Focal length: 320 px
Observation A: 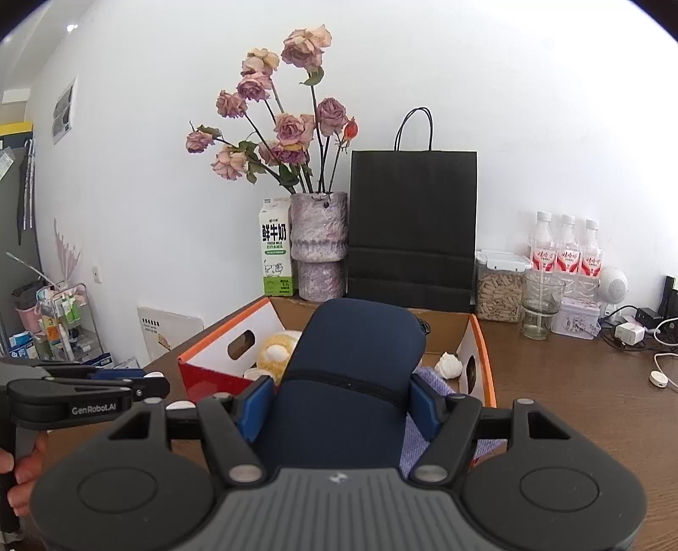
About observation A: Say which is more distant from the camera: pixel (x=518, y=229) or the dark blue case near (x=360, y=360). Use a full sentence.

Looking at pixel (x=518, y=229) and the dark blue case near (x=360, y=360), the one further back is pixel (x=518, y=229).

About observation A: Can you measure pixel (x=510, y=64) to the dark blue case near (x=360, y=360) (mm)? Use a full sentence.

Between pixel (x=510, y=64) and the dark blue case near (x=360, y=360), the distance is 767 millimetres.

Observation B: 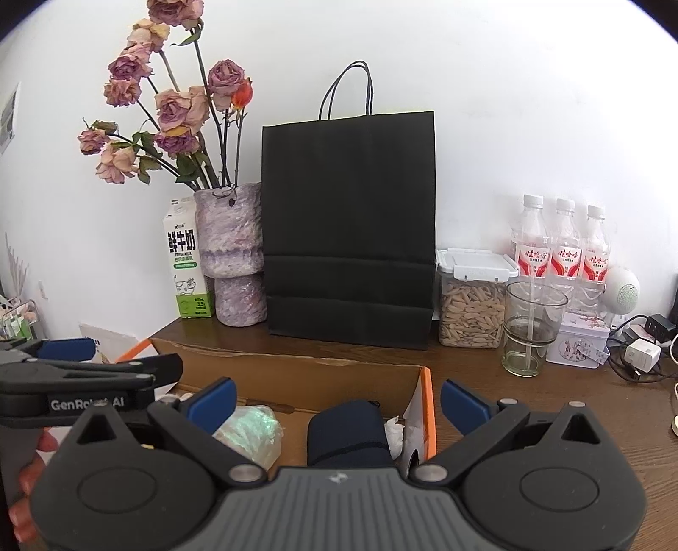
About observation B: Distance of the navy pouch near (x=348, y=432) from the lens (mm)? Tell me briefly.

The navy pouch near (x=348, y=432) sits 255 millimetres from the camera.

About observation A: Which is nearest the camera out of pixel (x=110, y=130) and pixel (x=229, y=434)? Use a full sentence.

From the camera's viewpoint, the closer of pixel (x=110, y=130) and pixel (x=229, y=434) is pixel (x=229, y=434).

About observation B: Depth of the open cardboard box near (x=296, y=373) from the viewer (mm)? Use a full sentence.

Looking through the camera, the open cardboard box near (x=296, y=373) is about 317 millimetres away.

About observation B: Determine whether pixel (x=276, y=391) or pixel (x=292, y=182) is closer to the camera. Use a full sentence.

Of pixel (x=276, y=391) and pixel (x=292, y=182), nearest the camera position is pixel (x=276, y=391).

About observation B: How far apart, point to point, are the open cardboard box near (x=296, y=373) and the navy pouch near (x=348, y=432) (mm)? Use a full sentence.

The open cardboard box near (x=296, y=373) and the navy pouch near (x=348, y=432) sit about 90 millimetres from each other.

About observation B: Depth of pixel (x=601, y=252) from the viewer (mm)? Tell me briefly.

Pixel (x=601, y=252) appears at a camera distance of 378 millimetres.

